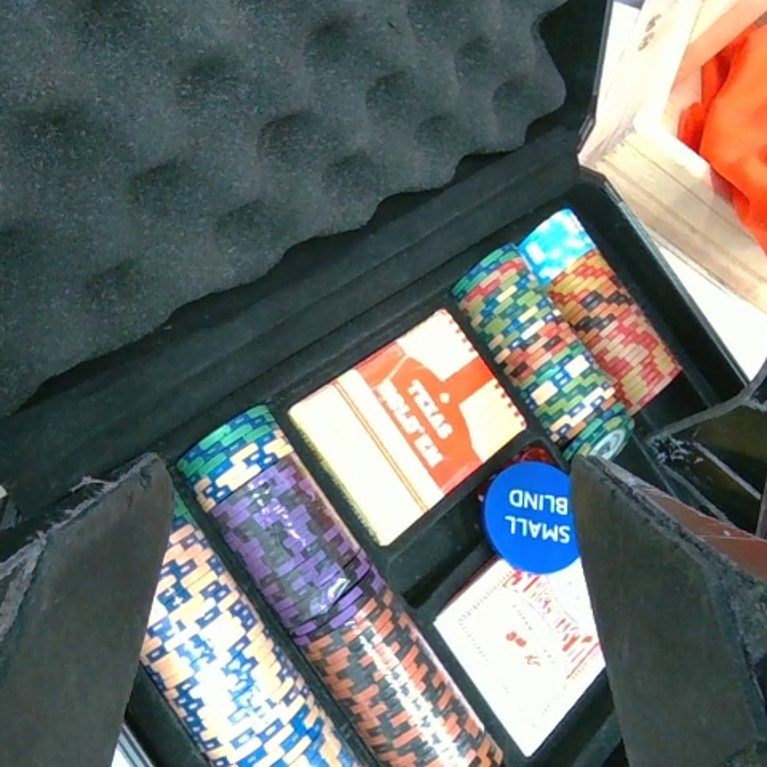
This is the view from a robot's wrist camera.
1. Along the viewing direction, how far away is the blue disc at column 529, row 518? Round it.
Around 29 cm.
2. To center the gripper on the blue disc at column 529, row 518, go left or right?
Right.
